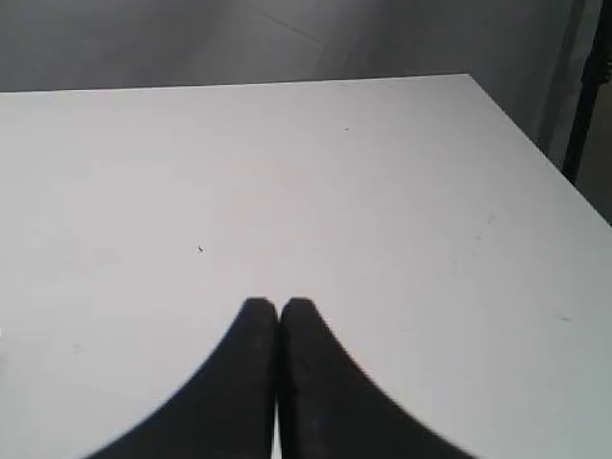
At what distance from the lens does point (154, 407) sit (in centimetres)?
30.1

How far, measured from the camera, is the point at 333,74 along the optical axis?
31.89 inches

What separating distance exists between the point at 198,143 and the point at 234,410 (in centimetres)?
46.1

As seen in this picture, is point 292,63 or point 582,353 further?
point 292,63

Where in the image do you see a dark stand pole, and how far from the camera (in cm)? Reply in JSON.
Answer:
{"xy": [600, 40], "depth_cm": 80.3}

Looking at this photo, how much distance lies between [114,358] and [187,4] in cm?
53.3

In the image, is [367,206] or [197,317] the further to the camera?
[367,206]

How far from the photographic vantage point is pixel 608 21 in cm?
78.9

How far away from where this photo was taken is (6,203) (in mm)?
436

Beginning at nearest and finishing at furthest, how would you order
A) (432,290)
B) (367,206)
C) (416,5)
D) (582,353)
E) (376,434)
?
(376,434)
(582,353)
(432,290)
(367,206)
(416,5)

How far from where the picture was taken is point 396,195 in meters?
0.461

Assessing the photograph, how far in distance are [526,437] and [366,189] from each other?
0.217m

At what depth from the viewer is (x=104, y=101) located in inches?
22.90

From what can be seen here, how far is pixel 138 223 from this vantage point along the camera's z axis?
16.61 inches

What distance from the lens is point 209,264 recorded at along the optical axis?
15.32 inches

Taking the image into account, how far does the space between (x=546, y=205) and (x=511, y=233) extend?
4.9cm

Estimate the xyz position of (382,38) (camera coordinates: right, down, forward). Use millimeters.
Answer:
(98, -246, 791)

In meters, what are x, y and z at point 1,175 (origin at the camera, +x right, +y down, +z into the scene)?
(-0.236, -0.042, 0.467)
